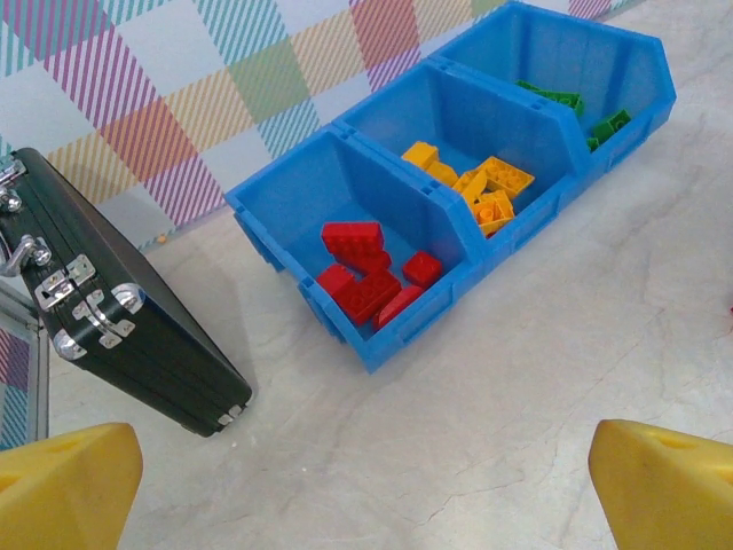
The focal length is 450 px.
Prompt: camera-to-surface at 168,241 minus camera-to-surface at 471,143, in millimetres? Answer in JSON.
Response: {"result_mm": 101}

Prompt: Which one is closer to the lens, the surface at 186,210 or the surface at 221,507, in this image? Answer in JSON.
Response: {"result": "surface at 221,507"}

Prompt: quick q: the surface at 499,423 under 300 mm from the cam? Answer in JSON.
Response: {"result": false}

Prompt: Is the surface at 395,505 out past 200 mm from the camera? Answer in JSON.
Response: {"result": true}

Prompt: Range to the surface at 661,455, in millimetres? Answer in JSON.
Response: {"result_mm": 73}

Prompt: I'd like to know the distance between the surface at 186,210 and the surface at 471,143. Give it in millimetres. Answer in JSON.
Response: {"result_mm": 417}

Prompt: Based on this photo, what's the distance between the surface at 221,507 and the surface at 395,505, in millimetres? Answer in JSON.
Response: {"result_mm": 163}

